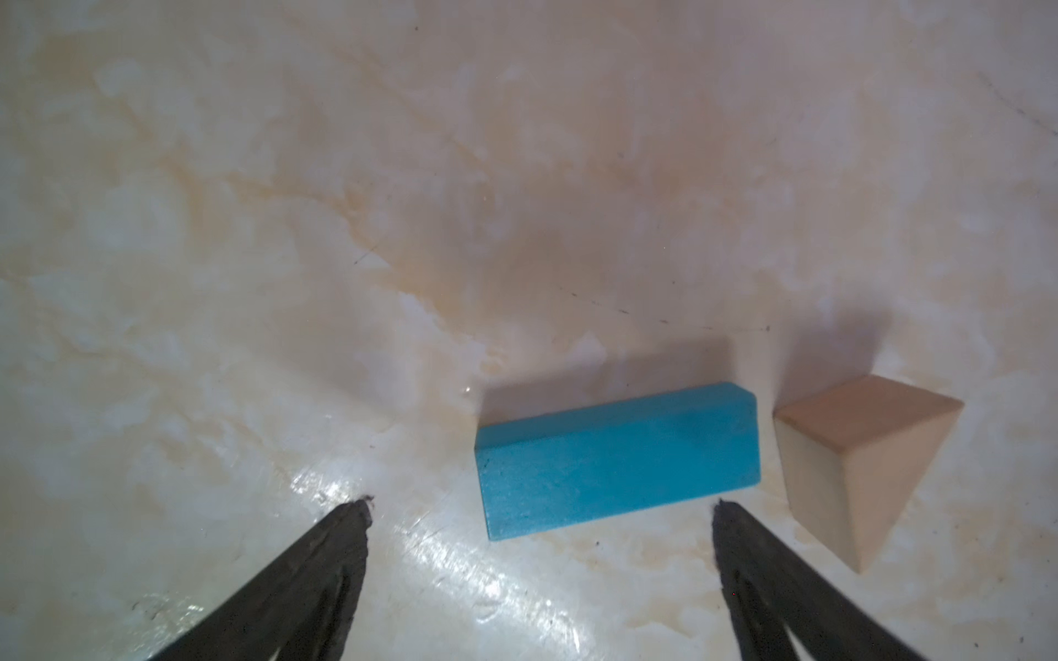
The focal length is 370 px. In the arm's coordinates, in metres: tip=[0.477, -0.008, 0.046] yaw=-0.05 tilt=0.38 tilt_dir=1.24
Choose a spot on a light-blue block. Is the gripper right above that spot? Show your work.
Light-blue block: pixel (571, 466)
Spot straight below the gripper: (526, 488)
Offset right in the image: about 0.015 m
Offset up in the image: about 0.006 m
Image right, in the arm's axes = (cos(yaw), sin(yaw)) = (cos(-0.05), sin(-0.05)) = (0.999, -0.050)
Image up, in the arm's axes = (-sin(yaw), cos(yaw)) = (0.050, 0.999)
Move = offset right * image right + offset up * image up = 0.015 * (0.999, -0.050) + 0.006 * (0.050, 0.999) = (0.015, 0.005) m
New position = tip + move = (0.477, -0.008) + (0.015, 0.005) = (0.492, -0.003) m
Length of the move = sqrt(0.015^2 + 0.005^2) = 0.016 m
Lined up (within 0.02 m)? 0.016 < 0.02, so yes
